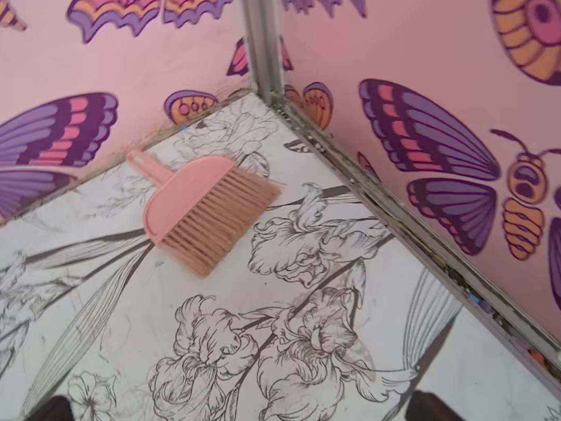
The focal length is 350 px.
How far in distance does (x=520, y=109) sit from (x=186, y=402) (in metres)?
0.29

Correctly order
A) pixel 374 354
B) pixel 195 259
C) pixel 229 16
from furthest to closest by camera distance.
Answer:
pixel 229 16 → pixel 195 259 → pixel 374 354

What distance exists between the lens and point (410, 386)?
0.26 meters

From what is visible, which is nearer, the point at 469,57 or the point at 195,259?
the point at 469,57

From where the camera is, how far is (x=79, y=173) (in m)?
0.42

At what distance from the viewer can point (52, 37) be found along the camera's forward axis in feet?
1.07

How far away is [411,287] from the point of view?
0.30 metres

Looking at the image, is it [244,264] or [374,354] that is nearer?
[374,354]

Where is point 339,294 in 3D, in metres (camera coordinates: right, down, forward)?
(0.047, 0.065, 0.302)

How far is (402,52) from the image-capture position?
0.30 m

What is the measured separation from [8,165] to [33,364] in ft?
0.72

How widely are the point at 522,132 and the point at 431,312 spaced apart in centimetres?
13.2

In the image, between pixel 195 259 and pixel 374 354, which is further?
pixel 195 259

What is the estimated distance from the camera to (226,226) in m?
0.34

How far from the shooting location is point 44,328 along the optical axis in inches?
12.04

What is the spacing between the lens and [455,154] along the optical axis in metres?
0.30

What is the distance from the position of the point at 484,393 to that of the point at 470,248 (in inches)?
4.78

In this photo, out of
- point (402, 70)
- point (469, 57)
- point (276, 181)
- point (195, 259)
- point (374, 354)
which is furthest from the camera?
point (276, 181)

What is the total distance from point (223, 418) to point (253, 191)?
7.63 inches

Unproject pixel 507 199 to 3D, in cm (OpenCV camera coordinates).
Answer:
(16.3, -0.7, 27.8)

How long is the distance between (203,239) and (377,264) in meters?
0.16

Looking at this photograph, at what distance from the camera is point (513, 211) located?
0.918 feet

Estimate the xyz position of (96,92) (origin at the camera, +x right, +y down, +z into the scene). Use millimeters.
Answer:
(-210, -125, 380)
